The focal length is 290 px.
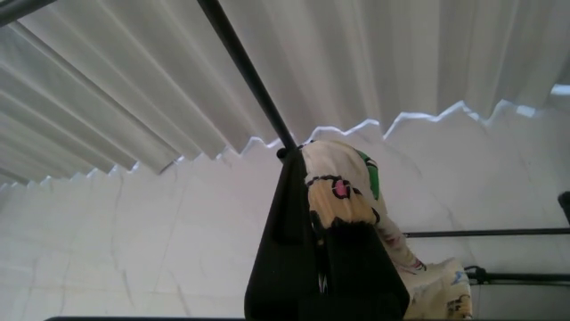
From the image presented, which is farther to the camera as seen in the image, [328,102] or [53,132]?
[53,132]

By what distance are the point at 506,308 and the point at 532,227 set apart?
28.5cm

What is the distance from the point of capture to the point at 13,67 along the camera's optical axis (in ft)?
4.029

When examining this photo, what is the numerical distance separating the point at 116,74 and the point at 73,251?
1.146m

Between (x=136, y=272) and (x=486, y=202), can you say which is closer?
(x=486, y=202)

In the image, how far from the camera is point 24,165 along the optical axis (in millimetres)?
2013

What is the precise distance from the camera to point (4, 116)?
152.4 cm

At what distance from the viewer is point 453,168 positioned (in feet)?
3.820

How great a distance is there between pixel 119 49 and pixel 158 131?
497 millimetres

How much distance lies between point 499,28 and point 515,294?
841 millimetres

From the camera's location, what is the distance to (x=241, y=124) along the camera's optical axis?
1.533 m

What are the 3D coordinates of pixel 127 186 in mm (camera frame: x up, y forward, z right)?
(-149, 1813, -989)

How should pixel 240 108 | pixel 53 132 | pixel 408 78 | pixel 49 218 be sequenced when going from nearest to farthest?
pixel 408 78 < pixel 240 108 < pixel 53 132 < pixel 49 218

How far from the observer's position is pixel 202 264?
4.437 feet

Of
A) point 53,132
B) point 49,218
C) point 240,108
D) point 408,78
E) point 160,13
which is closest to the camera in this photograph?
point 160,13

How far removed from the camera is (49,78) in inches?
51.30

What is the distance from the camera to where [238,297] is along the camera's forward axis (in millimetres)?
1193

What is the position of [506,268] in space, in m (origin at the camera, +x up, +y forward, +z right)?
(-0.344, 0.933, 0.725)

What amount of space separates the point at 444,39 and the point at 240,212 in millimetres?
1109

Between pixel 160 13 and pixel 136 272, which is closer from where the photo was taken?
pixel 160 13

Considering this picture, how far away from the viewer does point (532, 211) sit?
0.989 metres

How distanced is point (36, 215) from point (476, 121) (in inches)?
108.37

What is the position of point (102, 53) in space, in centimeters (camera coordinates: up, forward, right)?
(44.1, 114.4, -72.9)
